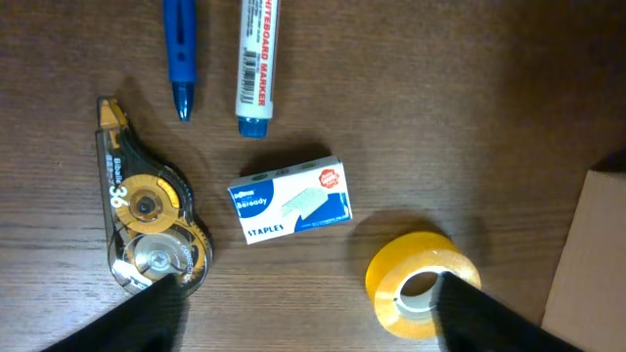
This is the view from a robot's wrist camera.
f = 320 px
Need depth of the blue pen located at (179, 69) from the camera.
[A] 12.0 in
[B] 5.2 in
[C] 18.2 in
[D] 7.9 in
[B]
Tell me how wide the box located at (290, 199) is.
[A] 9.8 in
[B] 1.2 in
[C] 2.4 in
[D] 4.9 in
[B]
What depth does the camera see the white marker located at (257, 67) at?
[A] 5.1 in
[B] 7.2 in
[A]
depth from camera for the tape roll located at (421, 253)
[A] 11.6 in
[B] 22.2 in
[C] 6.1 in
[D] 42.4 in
[C]
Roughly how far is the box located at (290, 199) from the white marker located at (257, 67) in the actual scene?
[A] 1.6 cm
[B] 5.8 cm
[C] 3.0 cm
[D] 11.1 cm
[B]
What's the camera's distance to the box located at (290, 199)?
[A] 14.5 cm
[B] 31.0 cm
[A]
